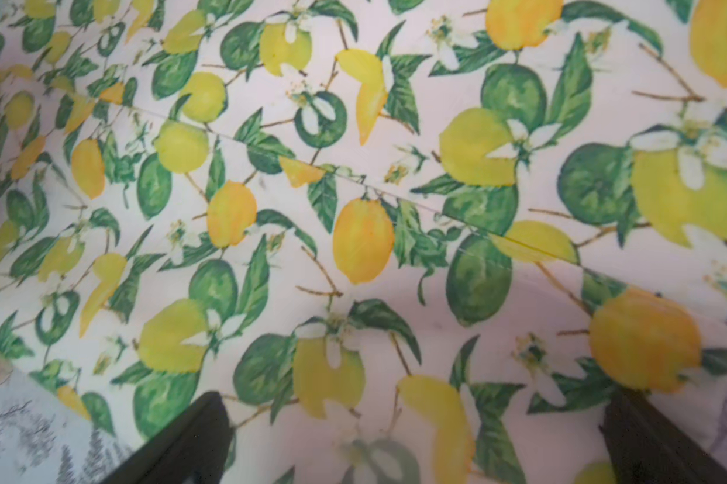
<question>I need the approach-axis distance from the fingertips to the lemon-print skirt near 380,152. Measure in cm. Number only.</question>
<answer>6.4</answer>
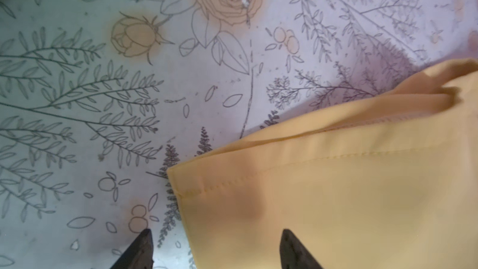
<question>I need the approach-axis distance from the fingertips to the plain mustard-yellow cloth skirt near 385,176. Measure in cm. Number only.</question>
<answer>3.3</answer>
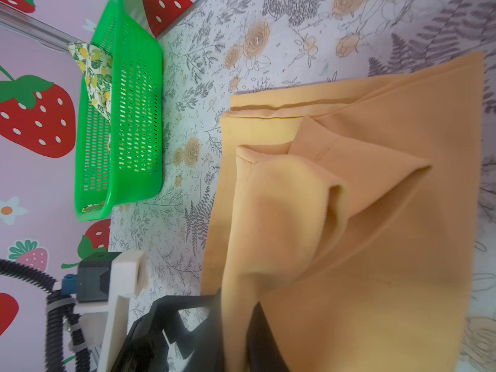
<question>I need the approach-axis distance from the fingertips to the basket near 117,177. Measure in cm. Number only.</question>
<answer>21.1</answer>
